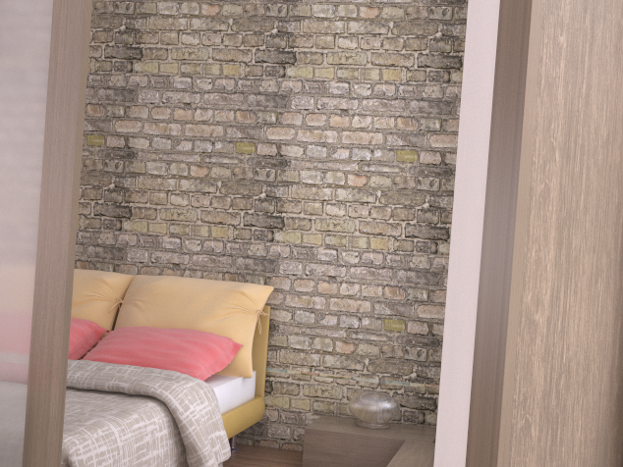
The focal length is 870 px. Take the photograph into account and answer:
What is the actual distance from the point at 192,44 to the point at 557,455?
4084mm

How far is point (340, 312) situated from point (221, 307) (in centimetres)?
70

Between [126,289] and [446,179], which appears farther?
[126,289]

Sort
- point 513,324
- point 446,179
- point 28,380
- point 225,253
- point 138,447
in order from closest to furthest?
point 513,324, point 28,380, point 138,447, point 446,179, point 225,253

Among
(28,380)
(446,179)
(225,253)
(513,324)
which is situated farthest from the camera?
(225,253)

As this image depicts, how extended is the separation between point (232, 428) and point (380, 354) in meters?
0.99

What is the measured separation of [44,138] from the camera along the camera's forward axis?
2517mm

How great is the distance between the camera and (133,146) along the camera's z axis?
18.2ft

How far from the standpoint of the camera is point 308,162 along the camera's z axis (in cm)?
527

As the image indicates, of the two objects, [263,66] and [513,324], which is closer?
[513,324]

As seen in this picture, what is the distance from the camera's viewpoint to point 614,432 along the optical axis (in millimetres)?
2072

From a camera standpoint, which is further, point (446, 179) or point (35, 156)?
point (446, 179)

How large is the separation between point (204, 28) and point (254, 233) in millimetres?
1303

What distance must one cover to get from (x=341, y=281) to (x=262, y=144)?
0.96 m

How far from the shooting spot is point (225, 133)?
5405mm

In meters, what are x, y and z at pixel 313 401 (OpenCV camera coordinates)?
(0.02, 1.01, 5.22)

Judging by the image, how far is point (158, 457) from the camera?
371cm

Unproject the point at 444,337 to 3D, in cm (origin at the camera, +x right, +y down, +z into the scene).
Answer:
(34, 26, 220)

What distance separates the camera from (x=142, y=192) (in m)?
5.54

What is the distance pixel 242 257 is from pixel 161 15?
5.27 ft

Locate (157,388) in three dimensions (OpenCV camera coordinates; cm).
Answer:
(-68, 69, 390)

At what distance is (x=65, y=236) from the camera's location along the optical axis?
2.49 m

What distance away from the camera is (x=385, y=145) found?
203 inches
